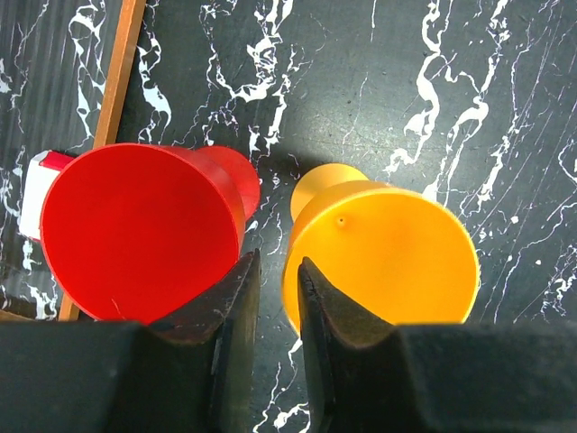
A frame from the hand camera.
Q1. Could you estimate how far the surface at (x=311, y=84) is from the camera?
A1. About 0.285 metres from the camera.

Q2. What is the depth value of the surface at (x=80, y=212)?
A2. Its depth is about 0.160 metres.

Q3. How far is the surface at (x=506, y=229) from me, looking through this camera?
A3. About 0.311 metres from the camera.

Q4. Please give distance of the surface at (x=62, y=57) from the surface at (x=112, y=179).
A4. It comes to 0.191 metres.

